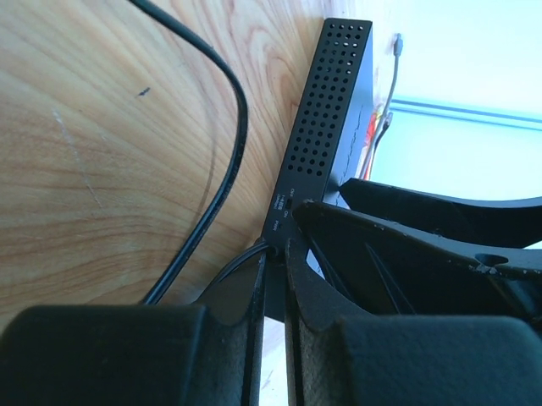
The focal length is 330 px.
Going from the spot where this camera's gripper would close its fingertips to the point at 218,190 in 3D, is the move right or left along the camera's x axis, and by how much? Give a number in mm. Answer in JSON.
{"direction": "left", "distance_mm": 19}

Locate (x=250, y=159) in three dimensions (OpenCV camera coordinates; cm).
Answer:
(-1.1, -1.8, 13.2)

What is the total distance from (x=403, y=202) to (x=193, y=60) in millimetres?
141

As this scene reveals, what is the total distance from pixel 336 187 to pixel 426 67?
0.588 metres

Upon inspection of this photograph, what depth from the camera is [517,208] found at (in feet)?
0.517

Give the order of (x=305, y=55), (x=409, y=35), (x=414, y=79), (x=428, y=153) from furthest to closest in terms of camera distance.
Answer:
(x=428, y=153), (x=414, y=79), (x=409, y=35), (x=305, y=55)

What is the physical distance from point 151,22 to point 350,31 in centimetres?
13.2

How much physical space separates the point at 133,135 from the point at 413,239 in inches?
3.91

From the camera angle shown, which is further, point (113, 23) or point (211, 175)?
point (211, 175)

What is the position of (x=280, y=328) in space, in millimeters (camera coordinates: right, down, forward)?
(3, 96, 256)

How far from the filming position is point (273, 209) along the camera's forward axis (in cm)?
16.4

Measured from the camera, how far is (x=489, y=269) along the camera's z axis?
105 mm

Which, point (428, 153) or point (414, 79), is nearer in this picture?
point (414, 79)

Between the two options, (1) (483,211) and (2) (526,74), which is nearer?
(1) (483,211)

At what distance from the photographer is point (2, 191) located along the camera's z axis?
5.0 centimetres

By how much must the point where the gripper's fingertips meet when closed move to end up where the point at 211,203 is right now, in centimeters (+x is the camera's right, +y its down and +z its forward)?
(-2.1, -2.1, -3.9)

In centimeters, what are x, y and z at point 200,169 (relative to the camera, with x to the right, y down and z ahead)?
(-2.3, -1.1, 10.0)

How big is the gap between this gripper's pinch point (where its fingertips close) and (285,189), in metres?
0.033

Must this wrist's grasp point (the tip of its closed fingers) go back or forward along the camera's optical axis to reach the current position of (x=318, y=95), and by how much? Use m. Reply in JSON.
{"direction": "forward", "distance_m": 0.020}

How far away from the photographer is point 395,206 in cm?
18.8

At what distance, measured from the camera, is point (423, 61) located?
0.629m

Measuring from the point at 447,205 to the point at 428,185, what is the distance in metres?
0.667

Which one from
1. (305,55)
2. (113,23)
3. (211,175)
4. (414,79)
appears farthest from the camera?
(414,79)

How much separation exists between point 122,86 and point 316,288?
0.226 feet

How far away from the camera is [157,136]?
80 mm

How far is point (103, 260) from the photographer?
0.073 metres

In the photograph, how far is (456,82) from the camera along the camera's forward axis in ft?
2.180
